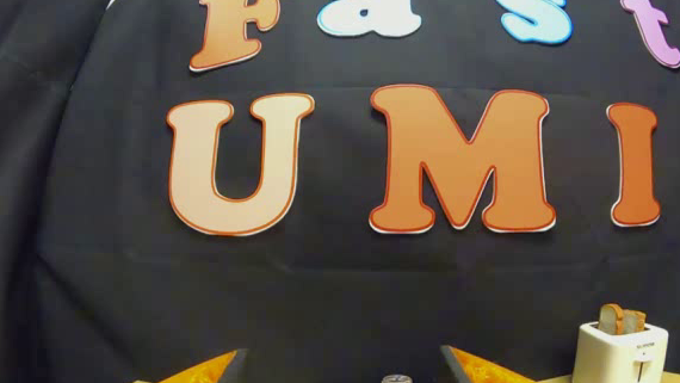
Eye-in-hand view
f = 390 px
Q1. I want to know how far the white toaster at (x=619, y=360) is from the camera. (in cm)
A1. 41.0 cm or so.

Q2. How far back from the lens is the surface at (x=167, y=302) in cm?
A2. 62.0 cm or so.

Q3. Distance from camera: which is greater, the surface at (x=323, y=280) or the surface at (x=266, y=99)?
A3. The surface at (x=266, y=99) is the more distant one.

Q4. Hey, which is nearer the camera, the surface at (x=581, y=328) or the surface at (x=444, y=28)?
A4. Closer: the surface at (x=581, y=328)

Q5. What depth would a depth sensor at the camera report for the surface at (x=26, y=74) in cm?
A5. Looks like 61.9 cm.

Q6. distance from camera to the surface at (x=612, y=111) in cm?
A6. Roughly 62.6 cm.

